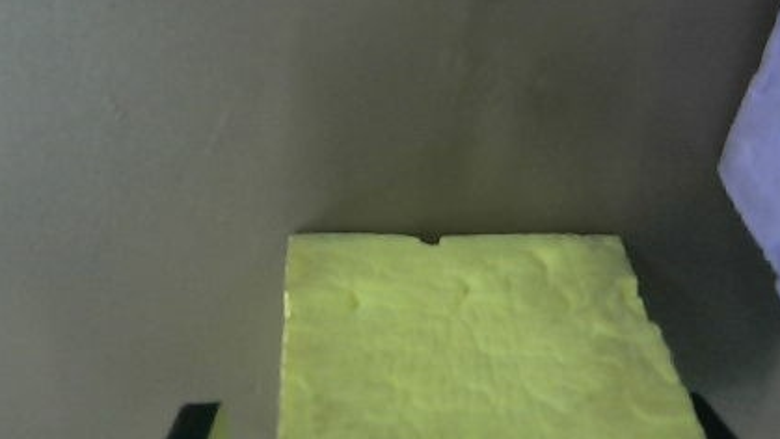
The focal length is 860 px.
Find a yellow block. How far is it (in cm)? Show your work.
Position in the image: (486, 400)
Edges: (282, 396), (685, 396)
Apparent size = 685 - 282 = 403 px
Real size ≈ 6.1 cm
Distance from the camera = focal length * real size / apparent size = 860 * 6.1 / 403 = 13.0 cm
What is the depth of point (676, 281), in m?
0.171
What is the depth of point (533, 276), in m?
0.154
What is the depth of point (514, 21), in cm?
14.3
